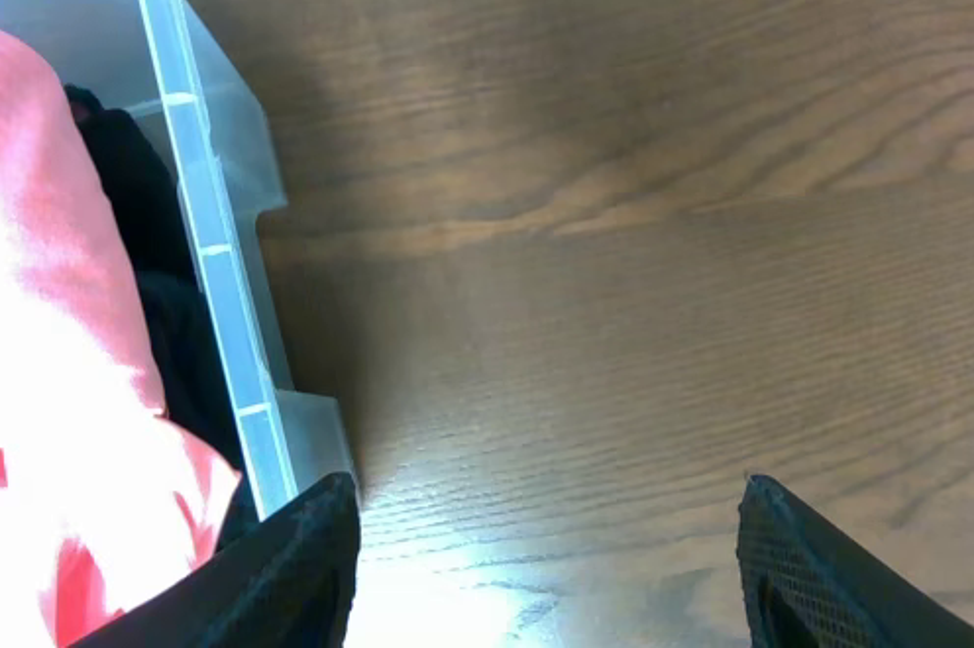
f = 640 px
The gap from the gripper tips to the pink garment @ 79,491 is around 5.9 in.
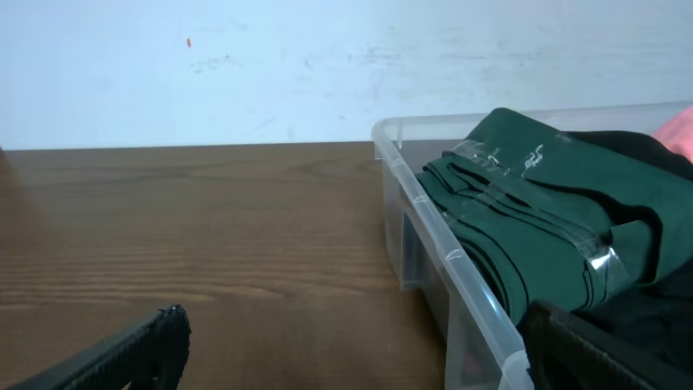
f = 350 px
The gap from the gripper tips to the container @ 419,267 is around 8.8 in.
